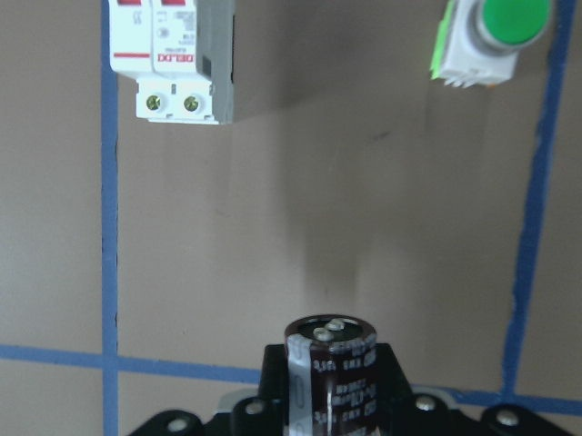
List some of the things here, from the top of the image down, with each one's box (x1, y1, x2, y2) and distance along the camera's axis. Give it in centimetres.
- white circuit breaker: [109, 0, 235, 124]; 16.5 cm
- green push button: [482, 0, 551, 45]; 15.8 cm

